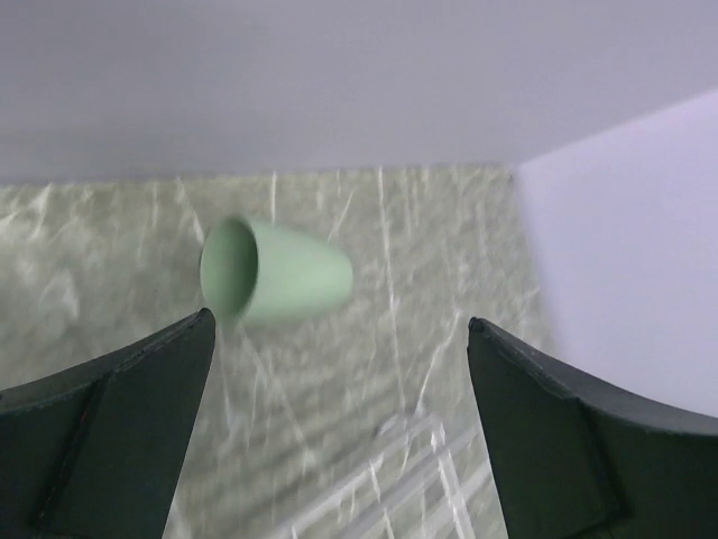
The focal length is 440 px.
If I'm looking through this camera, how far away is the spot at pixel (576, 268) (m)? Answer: around 0.75m
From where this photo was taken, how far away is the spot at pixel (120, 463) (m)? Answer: around 0.09m
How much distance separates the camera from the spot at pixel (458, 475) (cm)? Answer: around 51cm
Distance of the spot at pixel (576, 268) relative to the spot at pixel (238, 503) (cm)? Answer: around 66cm
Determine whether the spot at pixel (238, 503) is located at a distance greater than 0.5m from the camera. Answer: no
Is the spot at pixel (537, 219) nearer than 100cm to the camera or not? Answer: yes
